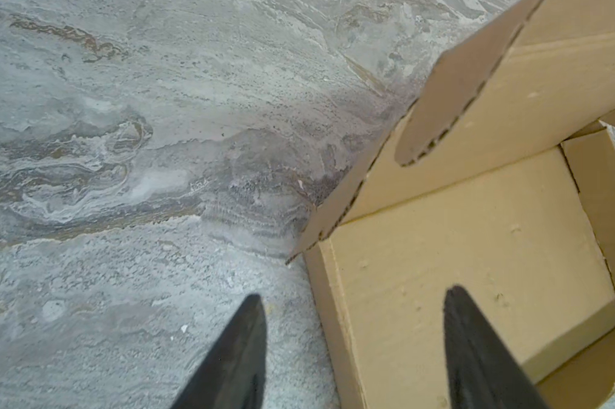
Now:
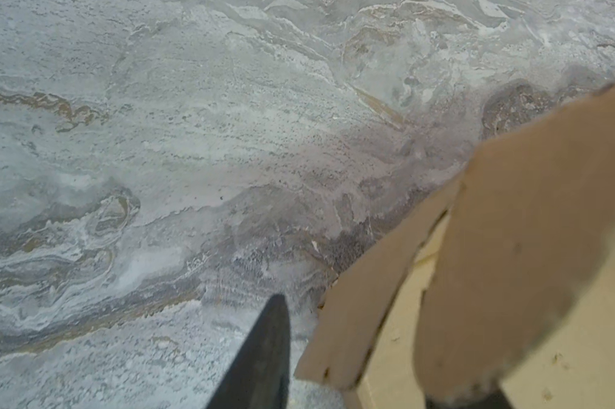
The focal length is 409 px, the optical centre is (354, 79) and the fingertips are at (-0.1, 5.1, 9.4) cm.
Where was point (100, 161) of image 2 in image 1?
[120, 91]
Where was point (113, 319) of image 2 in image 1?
[126, 222]
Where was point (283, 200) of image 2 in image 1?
[276, 143]
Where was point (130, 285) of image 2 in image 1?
[142, 196]
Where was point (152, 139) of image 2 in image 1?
[165, 78]
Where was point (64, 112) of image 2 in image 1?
[89, 45]
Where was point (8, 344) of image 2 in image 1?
[38, 230]
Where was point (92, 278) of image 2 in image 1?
[109, 186]
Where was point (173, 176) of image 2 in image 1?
[182, 111]
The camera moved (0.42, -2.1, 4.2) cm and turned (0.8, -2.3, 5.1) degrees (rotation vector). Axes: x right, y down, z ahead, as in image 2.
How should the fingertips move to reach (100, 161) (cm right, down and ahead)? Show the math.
Match in image 1: (120, 91)
Lens distortion: small, but non-square pixels can throw off triangulation
Depth ≈ 24.9 cm
Right of the camera ≈ -15.5 cm
Down from the camera ≈ 4.7 cm
From the fingertips = (right, down, depth) − fingertips = (-15.5, 4.7, 24.9) − (-0.1, 5.1, 9.4) = (-15.4, -0.4, 15.5) cm
Between the fingers? no
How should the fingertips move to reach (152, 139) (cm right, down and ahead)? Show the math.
Match in image 1: (165, 78)
Lens distortion: small, but non-square pixels can throw off triangulation
Depth ≈ 26.5 cm
Right of the camera ≈ -13.1 cm
Down from the camera ≈ 3.6 cm
From the fingertips = (right, down, depth) − fingertips = (-13.1, 3.6, 26.5) − (-0.1, 5.1, 9.4) = (-13.0, -1.5, 17.1) cm
Between the fingers? no
